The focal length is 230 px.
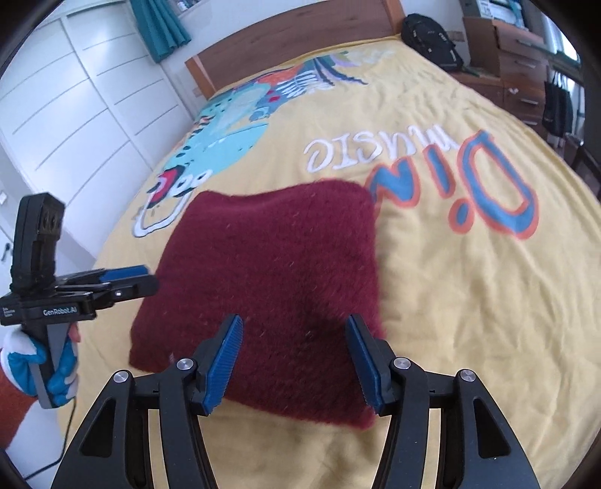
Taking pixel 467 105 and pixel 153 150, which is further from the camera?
pixel 153 150

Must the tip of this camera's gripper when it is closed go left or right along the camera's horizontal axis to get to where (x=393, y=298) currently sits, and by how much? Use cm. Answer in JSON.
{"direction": "right", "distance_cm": 8.2}

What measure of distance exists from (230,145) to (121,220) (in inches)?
19.87

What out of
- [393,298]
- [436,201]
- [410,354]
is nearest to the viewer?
[410,354]

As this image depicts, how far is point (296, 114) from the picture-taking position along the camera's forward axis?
1.888 ft

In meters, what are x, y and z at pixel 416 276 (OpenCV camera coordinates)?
(0.108, 0.019, 0.190)

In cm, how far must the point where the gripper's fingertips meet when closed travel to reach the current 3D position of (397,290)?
10.5

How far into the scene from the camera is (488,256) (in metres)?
0.17

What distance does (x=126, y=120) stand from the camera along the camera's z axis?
1007mm

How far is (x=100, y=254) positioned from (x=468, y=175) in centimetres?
97.4

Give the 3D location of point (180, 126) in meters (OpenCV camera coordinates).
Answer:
(-0.929, -1.034, 1.484)

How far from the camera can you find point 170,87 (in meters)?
1.33

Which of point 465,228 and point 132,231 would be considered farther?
point 132,231

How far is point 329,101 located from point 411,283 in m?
0.61

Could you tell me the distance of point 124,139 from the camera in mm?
1018

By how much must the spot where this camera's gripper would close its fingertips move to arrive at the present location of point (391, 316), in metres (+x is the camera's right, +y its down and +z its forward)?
(0.078, 0.013, 0.047)

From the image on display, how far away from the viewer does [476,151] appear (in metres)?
0.26

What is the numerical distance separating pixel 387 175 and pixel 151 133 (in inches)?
64.79

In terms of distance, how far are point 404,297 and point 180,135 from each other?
1.93 metres

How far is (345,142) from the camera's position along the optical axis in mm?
381

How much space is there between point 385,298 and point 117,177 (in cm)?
147.5

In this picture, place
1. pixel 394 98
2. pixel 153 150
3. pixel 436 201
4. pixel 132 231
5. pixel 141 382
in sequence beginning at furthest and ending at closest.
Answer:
pixel 153 150
pixel 132 231
pixel 394 98
pixel 436 201
pixel 141 382

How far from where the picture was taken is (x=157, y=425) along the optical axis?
186 mm

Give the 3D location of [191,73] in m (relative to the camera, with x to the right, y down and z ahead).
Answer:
(-0.798, -1.383, 1.228)

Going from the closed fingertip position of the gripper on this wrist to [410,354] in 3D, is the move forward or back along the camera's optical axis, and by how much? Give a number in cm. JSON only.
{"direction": "forward", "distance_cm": 2.3}

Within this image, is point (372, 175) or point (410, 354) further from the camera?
point (372, 175)

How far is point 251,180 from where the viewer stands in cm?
40.7
